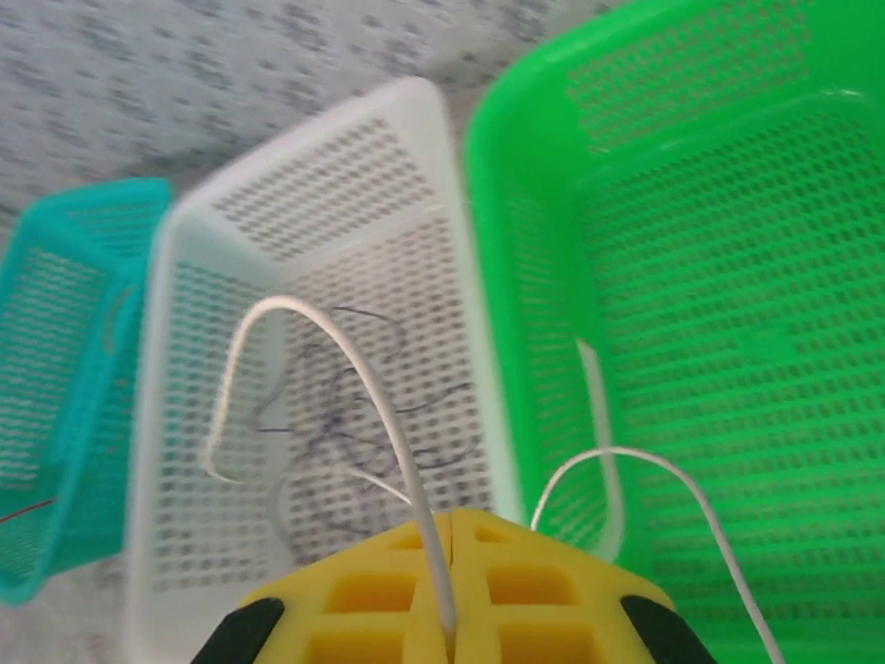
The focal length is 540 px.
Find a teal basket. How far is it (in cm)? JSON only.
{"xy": [75, 266], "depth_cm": 60.8}
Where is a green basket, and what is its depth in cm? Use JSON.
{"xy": [678, 165], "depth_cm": 36.2}
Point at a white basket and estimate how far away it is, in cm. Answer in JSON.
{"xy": [342, 213], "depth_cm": 45.2}
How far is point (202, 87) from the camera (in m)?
0.53
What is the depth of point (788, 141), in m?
0.33
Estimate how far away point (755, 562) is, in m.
0.28
